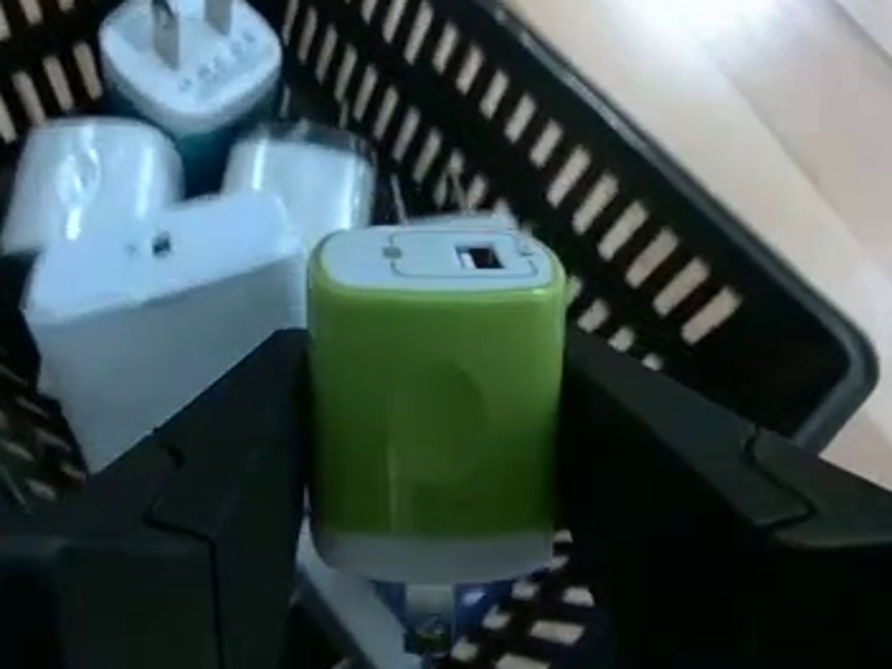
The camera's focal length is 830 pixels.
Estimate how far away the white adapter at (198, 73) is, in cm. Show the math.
Actual span ≈ 3.1 cm
Edge pixels: (140, 115), (268, 25)
Span in the image = sqrt((268 - 140)^2 + (115 - 25)^2) = 156 px
Depth = focal length * actual span / span in the image = 830 * 3.1 / 156 = 16.5 cm
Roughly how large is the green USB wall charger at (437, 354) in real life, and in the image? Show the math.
Actual span ≈ 4.1 cm
Edge pixels: (437, 226), (437, 581)
Span in the image = 581 - 226 = 355 px
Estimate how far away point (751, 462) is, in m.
0.068
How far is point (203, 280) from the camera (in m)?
0.118
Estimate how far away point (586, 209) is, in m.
0.151
